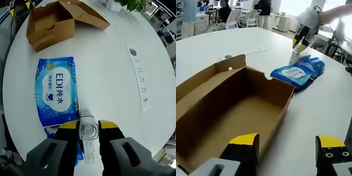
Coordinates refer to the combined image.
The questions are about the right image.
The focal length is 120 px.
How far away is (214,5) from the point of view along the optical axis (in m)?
2.276

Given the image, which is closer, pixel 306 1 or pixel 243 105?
pixel 243 105

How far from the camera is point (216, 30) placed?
2.120 m

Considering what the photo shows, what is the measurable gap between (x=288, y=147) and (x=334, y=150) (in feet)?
0.646

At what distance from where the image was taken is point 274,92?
1.030 feet

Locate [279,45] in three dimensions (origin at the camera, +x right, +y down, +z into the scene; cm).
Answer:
(10.3, -30.3, 77.2)

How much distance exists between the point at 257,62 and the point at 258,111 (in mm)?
280

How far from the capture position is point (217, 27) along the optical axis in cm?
211.6

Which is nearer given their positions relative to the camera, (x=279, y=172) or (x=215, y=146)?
(x=279, y=172)

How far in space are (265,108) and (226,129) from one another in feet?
0.418

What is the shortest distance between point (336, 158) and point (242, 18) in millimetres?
3240

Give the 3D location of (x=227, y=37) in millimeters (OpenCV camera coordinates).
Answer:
(-287, -361, 765)

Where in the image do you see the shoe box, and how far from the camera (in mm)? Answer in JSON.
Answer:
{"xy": [225, 109], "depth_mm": 302}

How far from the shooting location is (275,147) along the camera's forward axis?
24.4 cm

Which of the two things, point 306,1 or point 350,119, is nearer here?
point 350,119

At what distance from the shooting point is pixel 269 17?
8.988 feet

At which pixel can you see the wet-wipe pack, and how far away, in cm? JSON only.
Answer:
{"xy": [298, 72], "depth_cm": 44.5}

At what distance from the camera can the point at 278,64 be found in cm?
54.8

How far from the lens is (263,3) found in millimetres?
2426
